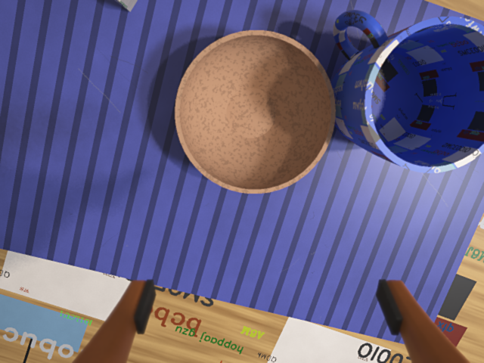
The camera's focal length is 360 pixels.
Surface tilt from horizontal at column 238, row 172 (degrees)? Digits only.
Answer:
58
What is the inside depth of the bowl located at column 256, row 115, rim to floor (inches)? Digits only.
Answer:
1.9
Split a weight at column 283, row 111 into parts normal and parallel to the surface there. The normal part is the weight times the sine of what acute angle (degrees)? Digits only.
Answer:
56
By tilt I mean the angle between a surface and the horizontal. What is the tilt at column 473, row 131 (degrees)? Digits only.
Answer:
89
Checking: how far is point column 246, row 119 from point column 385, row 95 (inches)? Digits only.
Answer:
4.7
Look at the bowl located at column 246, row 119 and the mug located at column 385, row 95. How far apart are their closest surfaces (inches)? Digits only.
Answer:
0.2
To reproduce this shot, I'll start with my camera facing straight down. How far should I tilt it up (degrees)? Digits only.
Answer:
13
